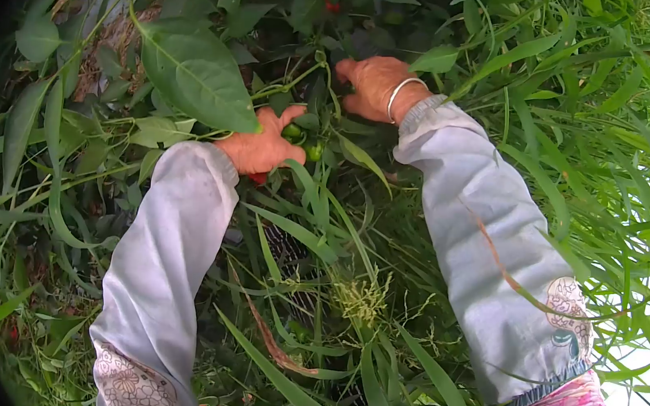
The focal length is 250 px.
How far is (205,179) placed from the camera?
203 mm

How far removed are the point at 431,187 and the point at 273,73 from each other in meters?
0.306

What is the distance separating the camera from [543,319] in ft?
0.378

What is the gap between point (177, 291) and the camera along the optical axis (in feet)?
0.547

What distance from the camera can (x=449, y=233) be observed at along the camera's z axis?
219 mm

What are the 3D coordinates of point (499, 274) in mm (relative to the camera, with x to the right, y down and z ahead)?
(128, 54, 147)

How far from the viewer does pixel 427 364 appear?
121 mm

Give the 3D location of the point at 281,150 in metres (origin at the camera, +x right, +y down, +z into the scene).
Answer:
(-0.045, -0.054, 0.251)

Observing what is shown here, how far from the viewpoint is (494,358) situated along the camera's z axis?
4.71 inches

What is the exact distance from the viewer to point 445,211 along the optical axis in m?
0.217

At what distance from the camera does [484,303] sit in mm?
145

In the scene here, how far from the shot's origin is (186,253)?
0.188 metres

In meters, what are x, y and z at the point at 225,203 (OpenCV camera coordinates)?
(-0.085, 0.000, 0.204)
